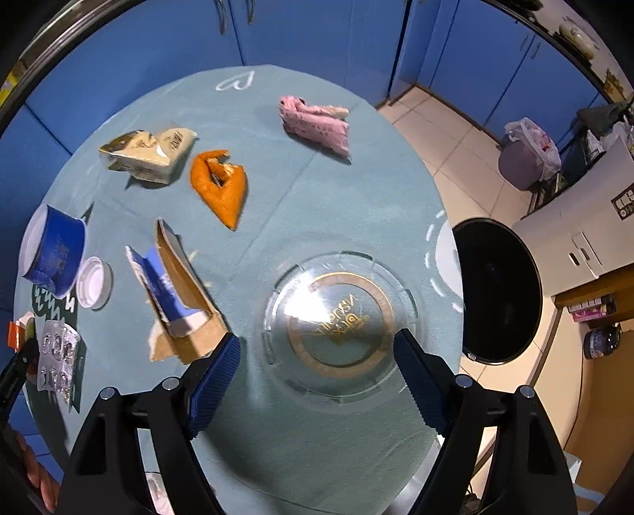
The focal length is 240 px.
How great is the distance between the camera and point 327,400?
11.7 cm

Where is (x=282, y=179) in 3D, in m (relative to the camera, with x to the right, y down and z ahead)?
(-0.023, -0.061, 0.156)

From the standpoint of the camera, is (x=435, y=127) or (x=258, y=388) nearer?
(x=258, y=388)

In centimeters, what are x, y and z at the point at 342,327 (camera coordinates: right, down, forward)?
(1.4, 3.1, 12.8)

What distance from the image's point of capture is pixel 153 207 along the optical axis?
0.507ft

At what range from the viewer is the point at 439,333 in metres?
0.12

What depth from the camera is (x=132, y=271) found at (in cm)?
14.0

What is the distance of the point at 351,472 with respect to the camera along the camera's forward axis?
0.10 metres

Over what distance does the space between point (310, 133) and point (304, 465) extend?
0.21 metres

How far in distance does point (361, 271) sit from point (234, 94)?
0.22 meters

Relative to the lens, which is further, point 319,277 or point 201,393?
point 319,277

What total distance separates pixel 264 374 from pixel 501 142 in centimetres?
153.8

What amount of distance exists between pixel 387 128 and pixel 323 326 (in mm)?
164

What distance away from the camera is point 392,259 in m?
0.14

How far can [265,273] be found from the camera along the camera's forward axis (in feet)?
0.45

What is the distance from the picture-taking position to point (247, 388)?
119 millimetres

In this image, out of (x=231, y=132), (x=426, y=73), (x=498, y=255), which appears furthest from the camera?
(x=426, y=73)

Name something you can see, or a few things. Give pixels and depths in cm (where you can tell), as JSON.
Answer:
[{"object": "beige packet", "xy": [149, 155], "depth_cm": 13.8}, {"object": "pink wrapper", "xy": [317, 127], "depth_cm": 13.9}, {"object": "torn blue carton", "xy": [170, 293]}, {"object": "clear plastic lid", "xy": [339, 329]}, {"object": "orange wrapper", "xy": [220, 186], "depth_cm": 15.2}]
